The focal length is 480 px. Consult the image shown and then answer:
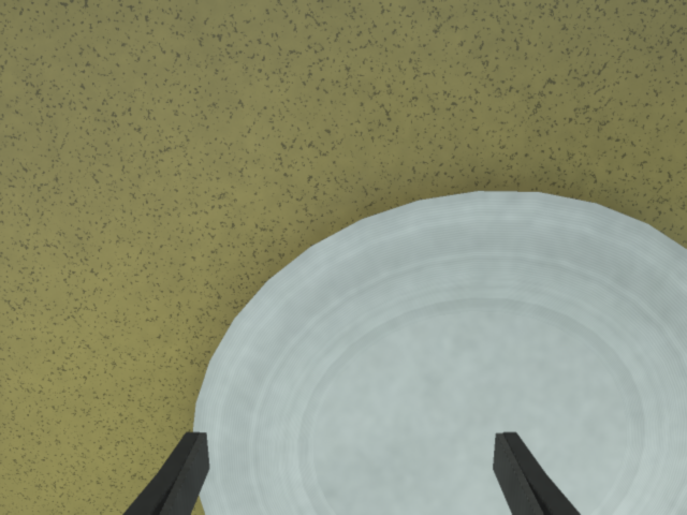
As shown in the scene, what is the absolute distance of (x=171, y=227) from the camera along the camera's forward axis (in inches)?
8.31

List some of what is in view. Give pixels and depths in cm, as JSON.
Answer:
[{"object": "plate", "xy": [455, 363], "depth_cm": 22.6}]

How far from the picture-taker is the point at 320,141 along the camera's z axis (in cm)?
19.9

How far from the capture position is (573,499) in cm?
25.1

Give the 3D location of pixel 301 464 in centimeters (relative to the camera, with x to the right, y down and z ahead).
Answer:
(-2.1, 10.4, 24.3)

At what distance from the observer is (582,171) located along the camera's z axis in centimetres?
20.1

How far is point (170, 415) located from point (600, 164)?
231 millimetres

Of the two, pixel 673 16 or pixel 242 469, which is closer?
pixel 673 16

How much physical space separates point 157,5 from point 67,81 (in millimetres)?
48

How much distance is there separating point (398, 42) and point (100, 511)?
27.9 cm

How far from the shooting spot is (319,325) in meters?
0.213

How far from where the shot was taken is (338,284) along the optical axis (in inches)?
8.07

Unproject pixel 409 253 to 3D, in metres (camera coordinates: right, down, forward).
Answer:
(0.027, -0.002, 0.200)

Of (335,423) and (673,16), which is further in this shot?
(335,423)

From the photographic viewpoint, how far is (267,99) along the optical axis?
19.4 cm

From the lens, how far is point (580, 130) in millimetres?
196

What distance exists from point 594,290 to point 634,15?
10.8cm
